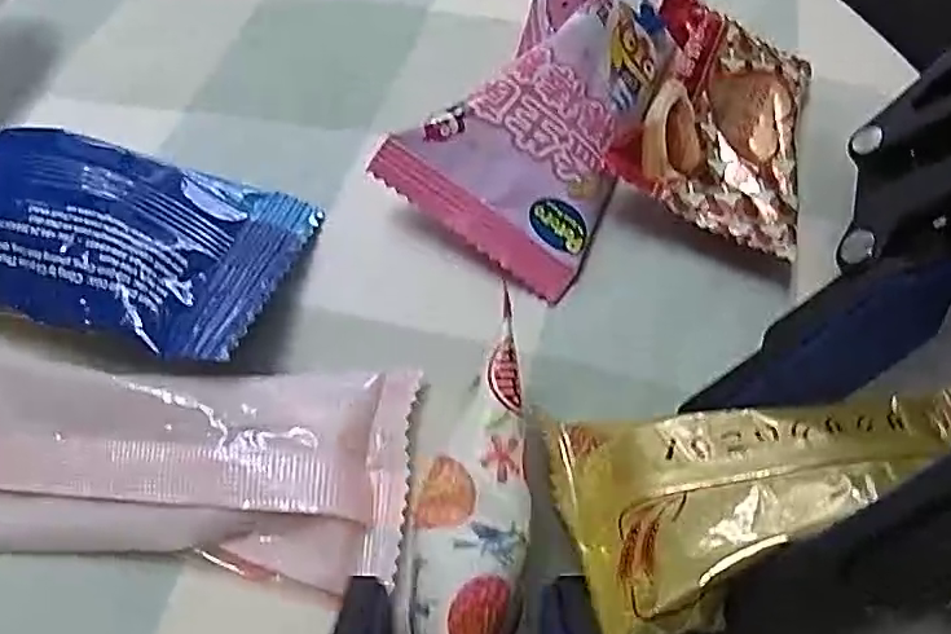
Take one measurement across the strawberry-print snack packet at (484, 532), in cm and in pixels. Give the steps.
Physical size ≈ 2.0 cm
Edges: (414, 528), (527, 535)
Size in the image = sqrt((527 - 414)^2 + (535 - 528)^2) = 113 px
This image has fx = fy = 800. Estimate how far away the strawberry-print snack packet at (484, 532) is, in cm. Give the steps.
Distance = focal length * physical size / size in the image = 800 * 2.0 / 113 = 14.2 cm
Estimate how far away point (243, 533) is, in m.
0.160
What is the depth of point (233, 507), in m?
0.158
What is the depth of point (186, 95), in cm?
23.3
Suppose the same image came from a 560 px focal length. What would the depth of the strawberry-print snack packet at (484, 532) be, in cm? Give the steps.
Distance = focal length * physical size / size in the image = 560 * 2.0 / 113 = 9.9 cm
